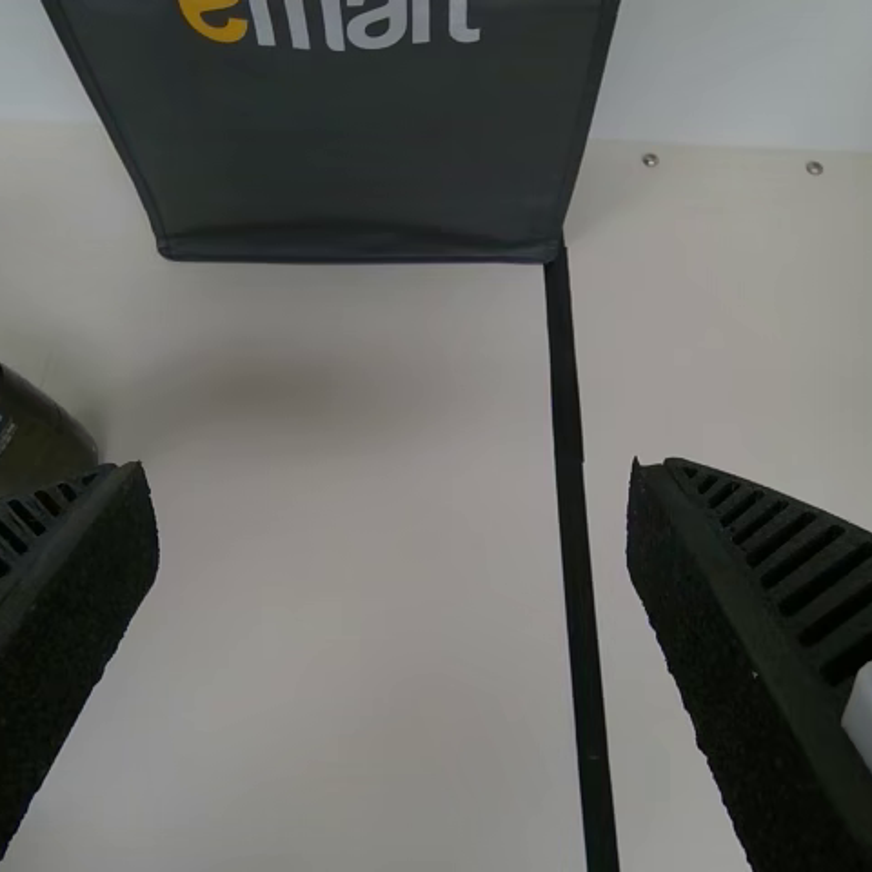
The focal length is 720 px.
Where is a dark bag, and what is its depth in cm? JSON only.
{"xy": [282, 128], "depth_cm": 41.4}
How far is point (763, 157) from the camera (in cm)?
60.0
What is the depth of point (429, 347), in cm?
50.4
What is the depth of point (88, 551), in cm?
9.4
